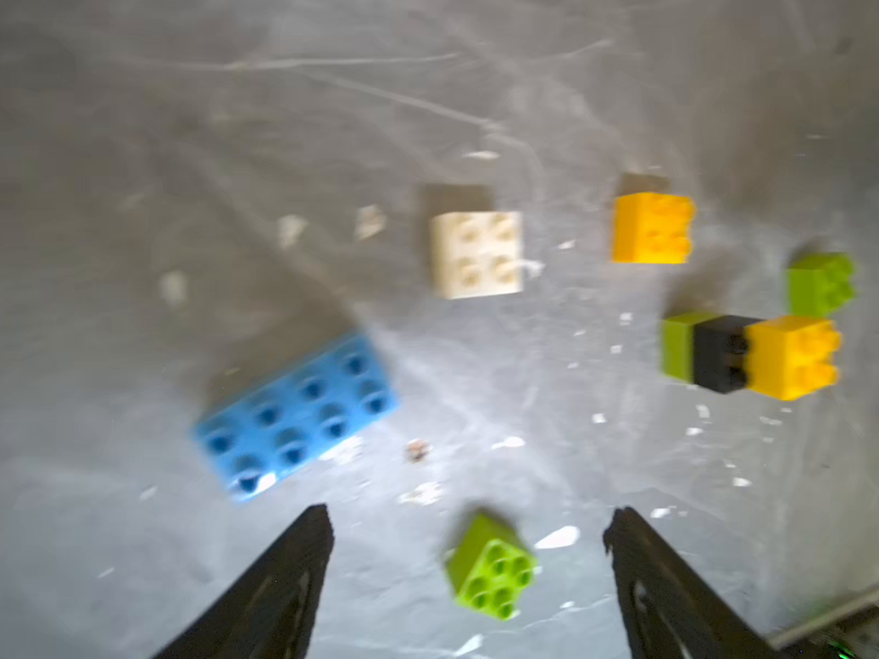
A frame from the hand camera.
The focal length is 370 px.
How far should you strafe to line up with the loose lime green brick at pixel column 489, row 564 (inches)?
0.5 inches right
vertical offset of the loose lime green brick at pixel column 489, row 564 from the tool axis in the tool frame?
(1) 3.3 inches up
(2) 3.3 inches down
2
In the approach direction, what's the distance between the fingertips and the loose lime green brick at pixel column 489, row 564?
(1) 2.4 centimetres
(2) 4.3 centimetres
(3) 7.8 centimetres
2
